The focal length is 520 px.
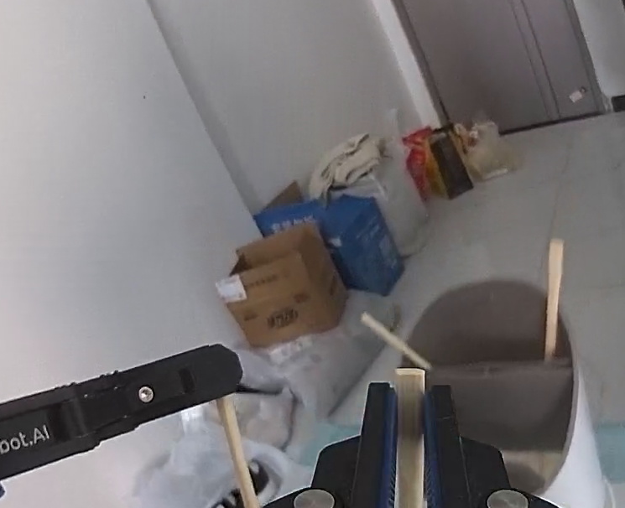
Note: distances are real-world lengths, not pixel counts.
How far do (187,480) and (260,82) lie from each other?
1.23 meters

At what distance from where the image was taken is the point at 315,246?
1291mm

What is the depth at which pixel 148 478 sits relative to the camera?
3.358 feet

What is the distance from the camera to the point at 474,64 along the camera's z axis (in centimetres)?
232.8

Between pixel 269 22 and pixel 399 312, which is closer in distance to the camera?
pixel 399 312

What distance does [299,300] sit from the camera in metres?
1.25

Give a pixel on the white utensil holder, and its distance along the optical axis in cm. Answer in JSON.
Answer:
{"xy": [578, 463], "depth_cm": 22.1}

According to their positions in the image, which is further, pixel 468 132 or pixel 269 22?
pixel 468 132

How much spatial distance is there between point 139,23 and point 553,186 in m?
1.44

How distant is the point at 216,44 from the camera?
1.50 meters

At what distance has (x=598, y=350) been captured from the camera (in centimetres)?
92.9

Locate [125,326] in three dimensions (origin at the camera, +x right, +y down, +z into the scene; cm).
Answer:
(-44.0, 16.3, 114.5)

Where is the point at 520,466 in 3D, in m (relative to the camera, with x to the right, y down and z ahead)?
(0.102, 0.108, 0.230)

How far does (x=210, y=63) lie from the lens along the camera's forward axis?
1479 mm

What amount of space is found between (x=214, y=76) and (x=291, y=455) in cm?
108.1

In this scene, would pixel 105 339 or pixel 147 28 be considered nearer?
pixel 105 339

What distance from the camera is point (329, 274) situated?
1.30 m

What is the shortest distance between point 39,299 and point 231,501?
56.9 centimetres
